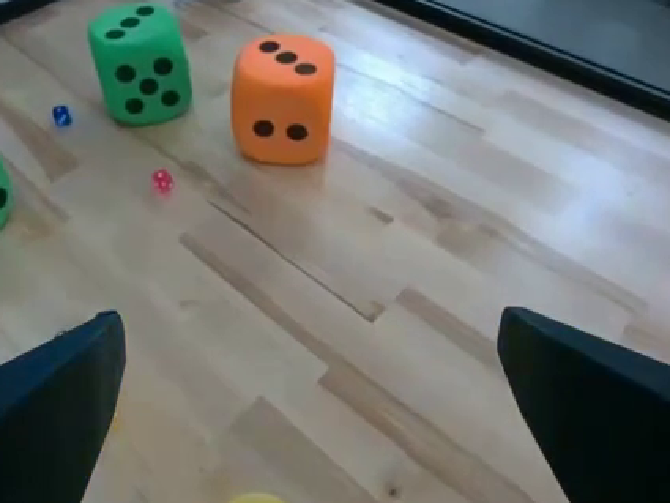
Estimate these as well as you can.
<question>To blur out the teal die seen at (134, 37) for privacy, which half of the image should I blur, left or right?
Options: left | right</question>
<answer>left</answer>
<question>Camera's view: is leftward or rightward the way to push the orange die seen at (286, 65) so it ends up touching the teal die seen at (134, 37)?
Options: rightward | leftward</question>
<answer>leftward</answer>
